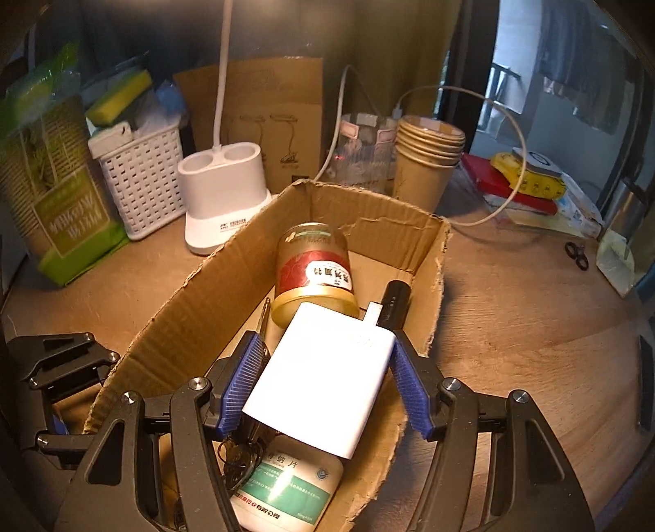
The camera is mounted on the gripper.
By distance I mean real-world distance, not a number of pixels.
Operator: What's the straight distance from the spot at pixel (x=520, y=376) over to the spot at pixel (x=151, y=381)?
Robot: 0.274 metres.
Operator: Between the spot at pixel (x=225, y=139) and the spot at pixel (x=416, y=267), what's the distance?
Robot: 0.249 metres.
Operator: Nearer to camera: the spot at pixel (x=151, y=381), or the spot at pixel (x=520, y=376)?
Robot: The spot at pixel (x=151, y=381).
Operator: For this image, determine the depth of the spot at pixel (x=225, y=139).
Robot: 0.252 metres.
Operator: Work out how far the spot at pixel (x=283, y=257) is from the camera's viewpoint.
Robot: 0.169 metres.
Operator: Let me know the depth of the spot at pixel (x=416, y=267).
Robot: 0.212 metres.
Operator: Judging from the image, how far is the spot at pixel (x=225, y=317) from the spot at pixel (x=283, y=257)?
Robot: 0.057 metres.
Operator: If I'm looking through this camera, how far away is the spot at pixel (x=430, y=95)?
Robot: 0.290 metres.
